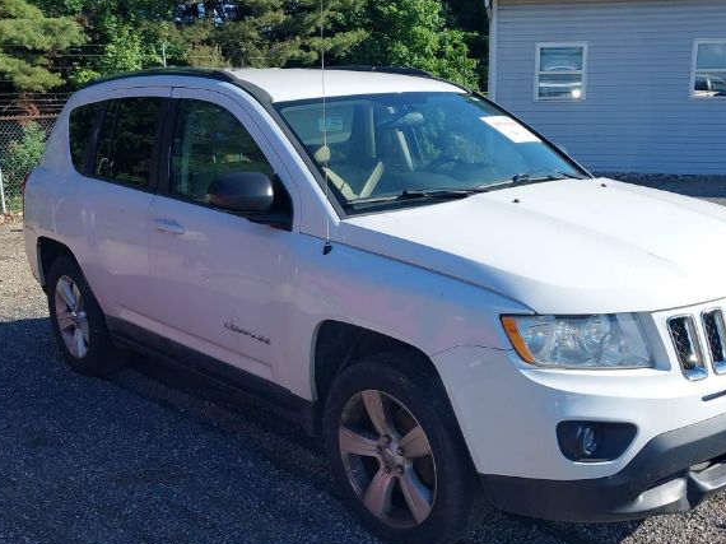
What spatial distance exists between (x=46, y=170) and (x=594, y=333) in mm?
4358

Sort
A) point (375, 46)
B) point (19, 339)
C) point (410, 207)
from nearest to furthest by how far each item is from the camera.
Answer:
1. point (410, 207)
2. point (19, 339)
3. point (375, 46)

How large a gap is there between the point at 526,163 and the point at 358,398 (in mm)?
1736

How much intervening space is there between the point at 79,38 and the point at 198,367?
1379 centimetres

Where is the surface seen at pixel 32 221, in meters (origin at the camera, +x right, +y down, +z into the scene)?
(-2.26, -0.35, 6.28)

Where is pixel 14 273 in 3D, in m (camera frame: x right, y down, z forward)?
(-3.71, 0.02, 9.77)

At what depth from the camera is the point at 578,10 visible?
17.1m

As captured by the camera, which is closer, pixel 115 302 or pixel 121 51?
pixel 115 302

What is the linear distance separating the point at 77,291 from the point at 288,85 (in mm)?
2226

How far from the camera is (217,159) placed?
15.0ft

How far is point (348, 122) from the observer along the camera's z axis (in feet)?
14.5

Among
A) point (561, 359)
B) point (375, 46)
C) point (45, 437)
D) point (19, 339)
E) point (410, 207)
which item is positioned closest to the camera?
point (561, 359)

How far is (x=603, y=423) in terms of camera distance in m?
3.03

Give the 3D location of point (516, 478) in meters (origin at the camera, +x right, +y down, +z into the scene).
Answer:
(0.54, 0.72, 3.15)

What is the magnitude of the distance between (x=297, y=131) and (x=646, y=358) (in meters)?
1.95

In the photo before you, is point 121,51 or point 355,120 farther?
point 121,51

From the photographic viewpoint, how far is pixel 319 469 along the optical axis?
4.49 meters

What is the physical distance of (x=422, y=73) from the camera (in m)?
5.51

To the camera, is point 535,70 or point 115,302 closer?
point 115,302

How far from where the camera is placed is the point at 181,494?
14.0 ft

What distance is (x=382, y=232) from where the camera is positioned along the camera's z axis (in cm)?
361

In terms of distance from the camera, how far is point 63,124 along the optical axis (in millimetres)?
6162

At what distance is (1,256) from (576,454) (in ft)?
30.3
